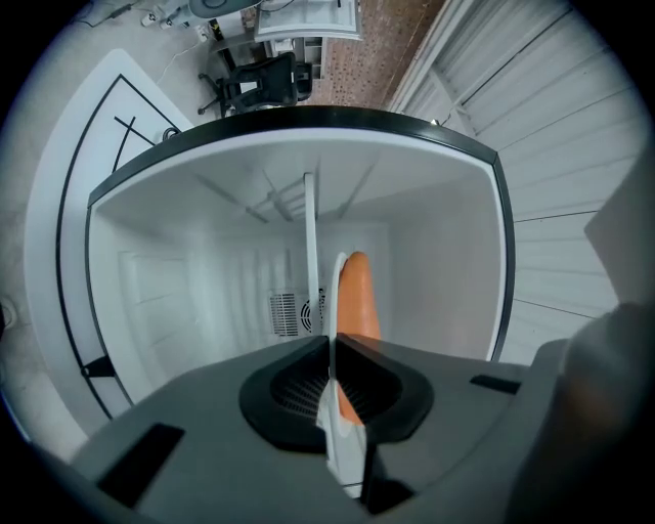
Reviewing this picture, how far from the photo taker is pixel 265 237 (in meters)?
0.274

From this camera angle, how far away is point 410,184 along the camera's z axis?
128mm

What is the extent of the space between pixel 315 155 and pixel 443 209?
0.146 meters

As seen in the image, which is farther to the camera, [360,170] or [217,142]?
[360,170]

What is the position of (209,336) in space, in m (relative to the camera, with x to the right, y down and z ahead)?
(-0.251, 0.159, 0.259)

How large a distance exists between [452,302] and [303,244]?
243 mm

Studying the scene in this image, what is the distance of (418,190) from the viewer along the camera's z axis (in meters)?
0.140

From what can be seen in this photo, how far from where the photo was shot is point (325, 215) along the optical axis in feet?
0.744

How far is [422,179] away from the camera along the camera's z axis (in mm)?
117

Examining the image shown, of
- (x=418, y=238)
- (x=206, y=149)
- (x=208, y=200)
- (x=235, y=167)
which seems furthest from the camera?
(x=418, y=238)

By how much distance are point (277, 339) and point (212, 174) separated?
295 millimetres

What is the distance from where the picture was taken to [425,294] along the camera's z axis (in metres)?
0.191

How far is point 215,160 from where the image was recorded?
76 mm

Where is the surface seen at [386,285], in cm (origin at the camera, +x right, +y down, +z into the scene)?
(11.1, 4.7, 28.7)

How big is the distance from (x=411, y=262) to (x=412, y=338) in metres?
0.124

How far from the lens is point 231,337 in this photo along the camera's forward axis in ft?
0.903

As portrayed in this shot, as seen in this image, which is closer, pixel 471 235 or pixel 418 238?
pixel 471 235
